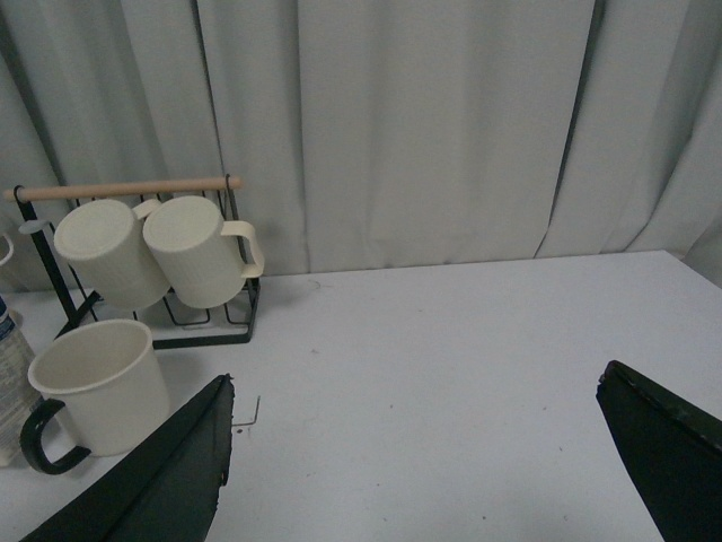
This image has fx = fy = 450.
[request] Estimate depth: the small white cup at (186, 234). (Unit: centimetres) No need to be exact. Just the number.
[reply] 43
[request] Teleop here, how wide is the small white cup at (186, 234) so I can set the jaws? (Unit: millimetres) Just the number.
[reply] 92
